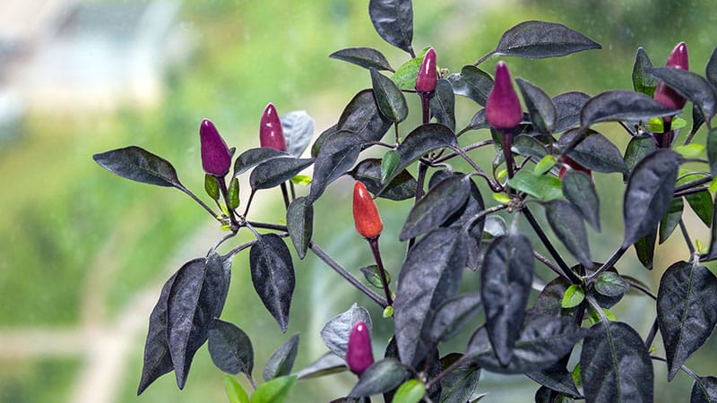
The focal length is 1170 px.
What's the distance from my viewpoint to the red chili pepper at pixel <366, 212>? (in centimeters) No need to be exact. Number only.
42
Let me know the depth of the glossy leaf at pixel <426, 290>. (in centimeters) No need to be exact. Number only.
37
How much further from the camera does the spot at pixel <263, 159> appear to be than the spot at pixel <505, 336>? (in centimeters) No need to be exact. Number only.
7
